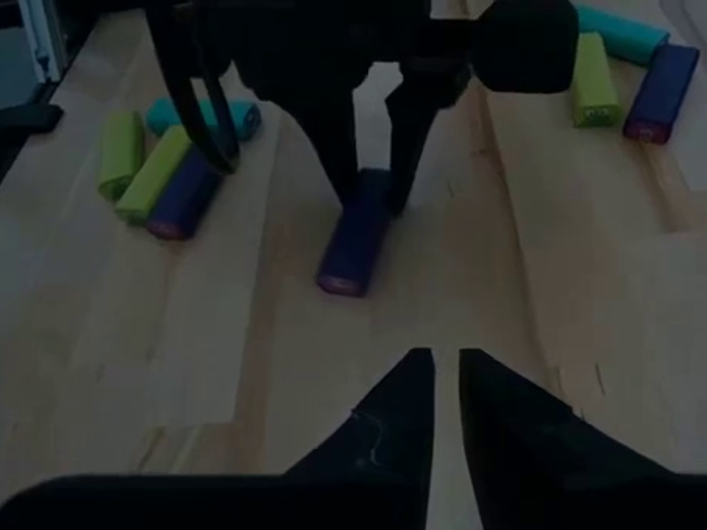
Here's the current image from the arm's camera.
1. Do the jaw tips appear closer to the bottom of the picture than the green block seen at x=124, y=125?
Yes
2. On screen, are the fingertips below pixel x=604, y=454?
No
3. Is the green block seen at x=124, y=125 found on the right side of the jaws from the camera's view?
No
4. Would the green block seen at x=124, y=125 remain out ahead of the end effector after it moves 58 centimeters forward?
No
